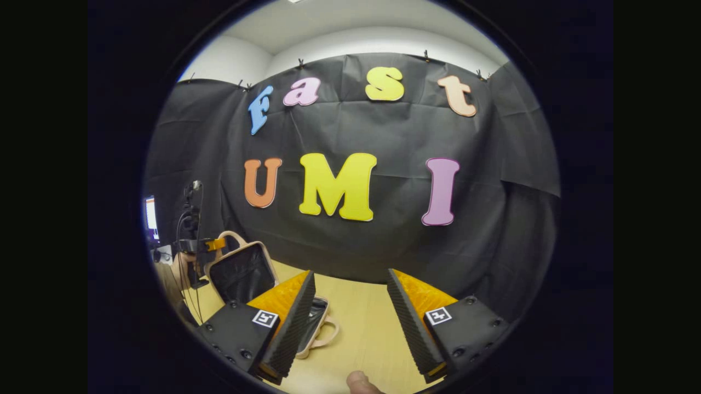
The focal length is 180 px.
Which of pixel (335,330) or pixel (296,81) is the shorter distance from the camera?
Answer: Pixel (335,330).
Give me the range from the camera to pixel (432,261).
Answer: 75.9 centimeters.
What's the straight distance from pixel (296,81) over to pixel (355,306)?
Answer: 140.8 centimeters.
Can you measure pixel (398,334) to pixel (368,131)?
Answer: 96.2 centimeters.
For this image, is pixel (345,120) less than 200 centimeters away from the camera? True or false?
Answer: True.
Is the camera more than 200 centimeters away from pixel (355,306)? True or false?
Answer: False.
What depth would a depth sensor at the camera report for pixel (398,334)?
Answer: 50.6 centimeters.
